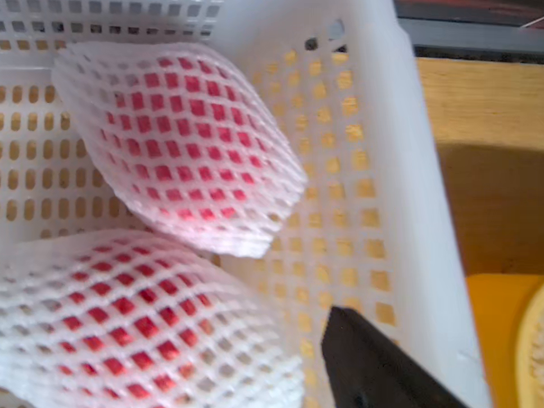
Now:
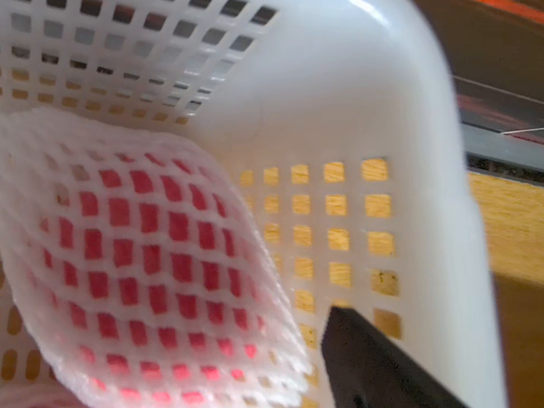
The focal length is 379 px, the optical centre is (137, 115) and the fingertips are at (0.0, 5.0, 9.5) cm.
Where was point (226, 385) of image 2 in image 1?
[250, 201]
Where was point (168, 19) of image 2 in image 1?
out of view
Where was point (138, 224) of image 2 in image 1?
[169, 106]
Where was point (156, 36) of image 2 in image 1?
out of view
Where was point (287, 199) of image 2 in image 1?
[284, 78]
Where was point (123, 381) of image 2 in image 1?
[179, 206]
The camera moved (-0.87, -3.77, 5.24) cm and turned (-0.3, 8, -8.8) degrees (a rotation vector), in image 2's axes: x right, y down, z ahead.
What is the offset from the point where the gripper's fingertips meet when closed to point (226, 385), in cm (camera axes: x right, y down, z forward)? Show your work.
In image 1: (250, 201)
Lens distortion: small
Corrected for the turn = (250, 201) rotated by (0.3, -8, 8.8) degrees = (181, 208)
Parallax in y = 208 - 385 = -177 px
Pixels from centre = 208 - 115 = 93 px
Depth = (focal length * move down - pixels from centre * move ahead) / parallax = (379 * (-3.77) - 93 * 5.24) / (-177) = (-1428.83 - 487.32) / (-177) = -1916.15 / (-177) = 10.8 cm
Right of the camera: about 2.5 cm
Down from the camera: about 7.2 cm
Offset = (right, down, depth) - fingertips = (2.5, 7.2, 10.8) - (0.0, 5.0, 9.5) = (2.5, 2.2, 1.3) cm
Is that point where the fingertips would close? no
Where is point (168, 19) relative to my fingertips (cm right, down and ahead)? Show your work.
In image 1: out of view, so can't triangulate
Depth by eye: about 11.6 cm
Right of the camera: about 1.0 cm
Down from the camera: about -2.7 cm
Offset = (right, down, depth) - fingertips = (1.0, -2.7, 11.6) - (0.0, 5.0, 9.5) = (1.0, -7.7, 2.1) cm
Is that point where the fingertips would close? no
